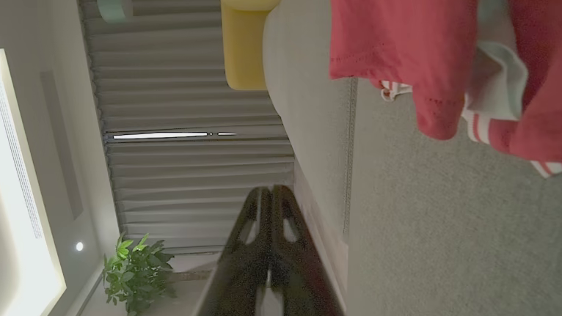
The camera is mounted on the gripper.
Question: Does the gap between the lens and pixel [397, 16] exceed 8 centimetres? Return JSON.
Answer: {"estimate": true}

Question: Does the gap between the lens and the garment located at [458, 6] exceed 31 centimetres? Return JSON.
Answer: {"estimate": false}

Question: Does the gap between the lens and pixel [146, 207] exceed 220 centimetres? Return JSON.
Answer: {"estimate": true}

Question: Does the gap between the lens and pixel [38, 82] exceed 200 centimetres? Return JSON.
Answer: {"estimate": true}

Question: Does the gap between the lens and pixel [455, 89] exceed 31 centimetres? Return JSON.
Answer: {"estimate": false}

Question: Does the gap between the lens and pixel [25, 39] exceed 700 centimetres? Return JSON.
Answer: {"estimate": false}

